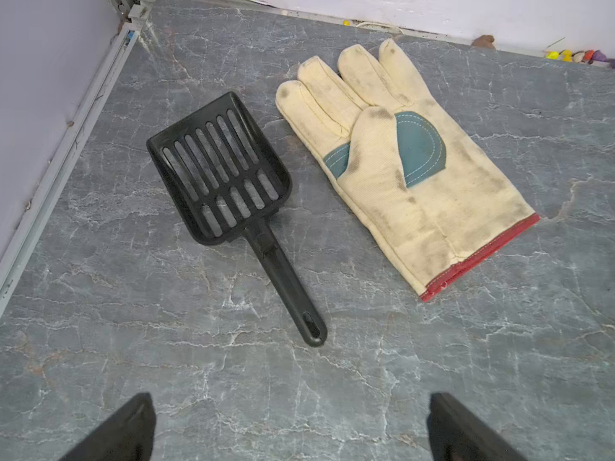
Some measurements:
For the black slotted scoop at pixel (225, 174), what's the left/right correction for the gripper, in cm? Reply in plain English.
Centering the tool tip on the black slotted scoop at pixel (225, 174) calls for a sideways translation of 6.2 centimeters left.

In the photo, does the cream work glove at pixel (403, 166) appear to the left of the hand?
no

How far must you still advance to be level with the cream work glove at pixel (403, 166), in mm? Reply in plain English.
Looking down the gripper's axis, the fingertips are behind the cream work glove at pixel (403, 166) by 211 millimeters.

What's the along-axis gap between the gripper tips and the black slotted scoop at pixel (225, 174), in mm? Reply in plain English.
The axial distance from the jaws to the black slotted scoop at pixel (225, 174) is 223 millimeters.

